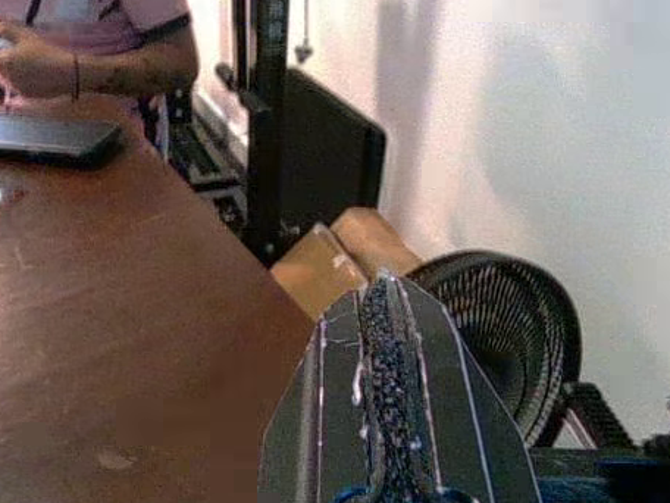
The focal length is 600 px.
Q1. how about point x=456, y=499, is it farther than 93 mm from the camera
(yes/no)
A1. no

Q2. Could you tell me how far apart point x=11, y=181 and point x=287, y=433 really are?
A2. The 3D distance between point x=11, y=181 and point x=287, y=433 comes to 543 mm.

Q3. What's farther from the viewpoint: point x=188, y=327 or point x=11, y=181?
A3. Between point x=188, y=327 and point x=11, y=181, the object deeper in the scene is point x=11, y=181.

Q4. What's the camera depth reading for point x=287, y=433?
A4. The z-distance from the camera to point x=287, y=433 is 77 mm.

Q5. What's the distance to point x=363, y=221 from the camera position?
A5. The range from the camera to point x=363, y=221 is 1151 mm.

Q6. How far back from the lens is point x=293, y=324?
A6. Along the camera's viewing axis, point x=293, y=324 is 392 mm out.

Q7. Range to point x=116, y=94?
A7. Relative to the camera, point x=116, y=94 sits at a depth of 919 mm.

